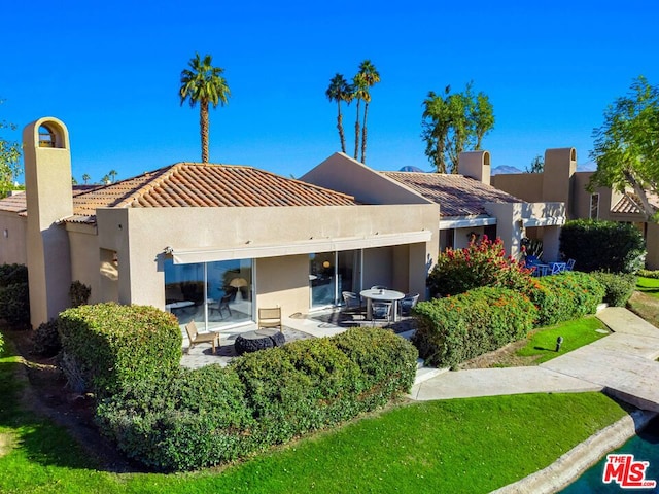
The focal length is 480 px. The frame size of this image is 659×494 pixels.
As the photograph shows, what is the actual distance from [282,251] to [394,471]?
10474 millimetres

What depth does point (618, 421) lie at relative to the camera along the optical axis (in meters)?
15.1

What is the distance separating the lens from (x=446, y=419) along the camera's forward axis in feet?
47.2

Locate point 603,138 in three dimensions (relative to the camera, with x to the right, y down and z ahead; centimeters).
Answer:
(1934, -766, 3384)

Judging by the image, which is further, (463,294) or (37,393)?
(463,294)

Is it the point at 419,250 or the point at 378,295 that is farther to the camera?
the point at 419,250

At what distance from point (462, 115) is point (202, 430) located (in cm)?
6635

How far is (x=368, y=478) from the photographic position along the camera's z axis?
11438 millimetres

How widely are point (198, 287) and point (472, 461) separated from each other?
12055 millimetres

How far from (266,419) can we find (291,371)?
1.54 m

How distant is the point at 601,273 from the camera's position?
100 feet

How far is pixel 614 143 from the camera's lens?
3284cm

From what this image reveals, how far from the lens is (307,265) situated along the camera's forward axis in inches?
936

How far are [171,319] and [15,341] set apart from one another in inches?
442

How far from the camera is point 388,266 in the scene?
28.3m

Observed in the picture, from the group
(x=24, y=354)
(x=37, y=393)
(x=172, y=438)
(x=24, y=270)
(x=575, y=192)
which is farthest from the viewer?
(x=575, y=192)

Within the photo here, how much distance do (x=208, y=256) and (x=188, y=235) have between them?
3.48 feet

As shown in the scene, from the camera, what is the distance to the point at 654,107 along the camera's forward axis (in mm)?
30703

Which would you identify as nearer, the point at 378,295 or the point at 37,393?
the point at 37,393

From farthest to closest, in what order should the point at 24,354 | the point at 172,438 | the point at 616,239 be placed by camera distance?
the point at 616,239 → the point at 24,354 → the point at 172,438

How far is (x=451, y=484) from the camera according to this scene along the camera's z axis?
1141 centimetres

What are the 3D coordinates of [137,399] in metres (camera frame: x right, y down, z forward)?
(-4.81, 3.83, 12.04)

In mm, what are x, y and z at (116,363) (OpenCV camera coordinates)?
(-5667, 3115, 12797)
